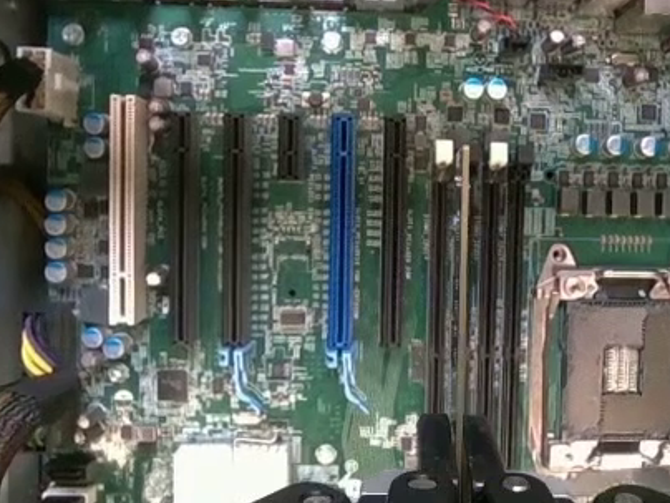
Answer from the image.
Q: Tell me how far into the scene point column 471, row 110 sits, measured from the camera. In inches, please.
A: ~10.1 in
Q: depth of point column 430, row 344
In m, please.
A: ~0.259 m
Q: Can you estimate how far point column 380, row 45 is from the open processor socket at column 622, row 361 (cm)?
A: ~16.1 cm
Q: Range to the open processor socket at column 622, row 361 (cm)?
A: ~25.8 cm
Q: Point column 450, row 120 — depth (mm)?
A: ~255 mm
